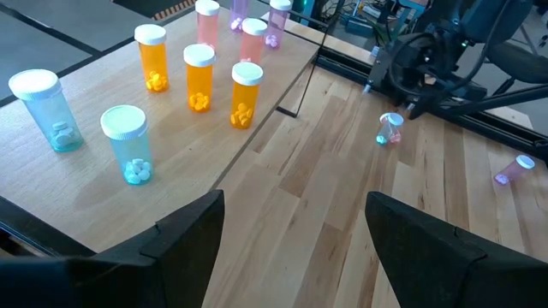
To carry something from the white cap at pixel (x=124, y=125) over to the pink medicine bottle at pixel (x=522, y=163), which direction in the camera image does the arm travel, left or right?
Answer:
Right.
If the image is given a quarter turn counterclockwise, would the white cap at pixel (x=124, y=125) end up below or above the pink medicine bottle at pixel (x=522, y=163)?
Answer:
Below.
